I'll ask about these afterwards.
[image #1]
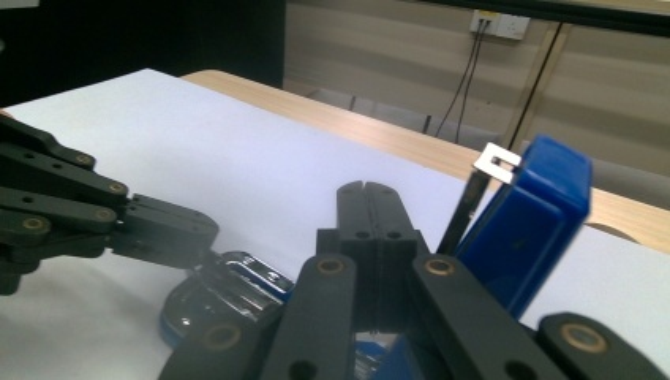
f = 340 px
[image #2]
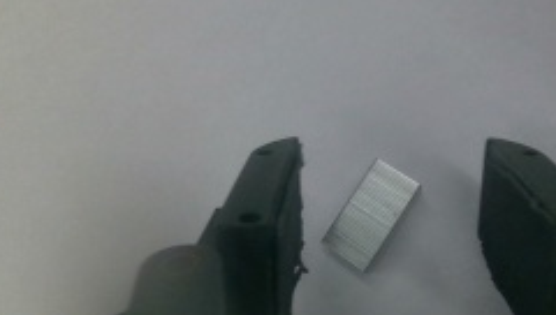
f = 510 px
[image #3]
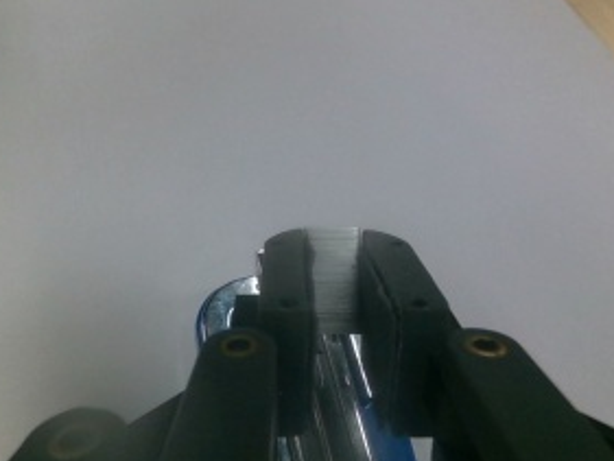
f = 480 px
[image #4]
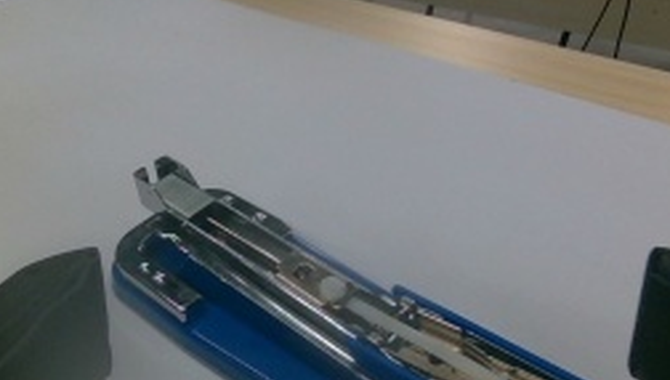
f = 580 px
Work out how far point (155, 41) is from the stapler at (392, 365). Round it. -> 31 centimeters
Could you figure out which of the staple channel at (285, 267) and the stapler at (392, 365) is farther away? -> the staple channel
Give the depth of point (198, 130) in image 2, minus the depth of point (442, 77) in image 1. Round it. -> -115 centimeters
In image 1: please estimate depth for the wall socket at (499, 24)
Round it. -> 113 centimeters
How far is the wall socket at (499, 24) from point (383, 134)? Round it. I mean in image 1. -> 100 centimeters
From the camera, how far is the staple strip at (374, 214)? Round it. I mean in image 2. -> 12 centimeters
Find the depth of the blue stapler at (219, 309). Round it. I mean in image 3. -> 14 centimeters
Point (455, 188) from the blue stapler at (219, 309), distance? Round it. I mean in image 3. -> 11 centimeters
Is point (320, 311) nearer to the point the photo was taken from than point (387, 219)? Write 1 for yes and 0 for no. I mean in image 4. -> 1
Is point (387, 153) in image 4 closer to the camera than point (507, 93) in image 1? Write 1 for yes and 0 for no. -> 1
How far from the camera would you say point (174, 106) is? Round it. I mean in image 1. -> 37 centimeters
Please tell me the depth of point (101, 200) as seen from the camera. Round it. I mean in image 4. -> 25 centimeters
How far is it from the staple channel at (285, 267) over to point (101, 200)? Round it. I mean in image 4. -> 12 centimeters
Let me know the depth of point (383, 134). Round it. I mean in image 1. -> 40 centimeters
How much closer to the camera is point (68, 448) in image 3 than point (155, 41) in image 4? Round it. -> 33 centimeters
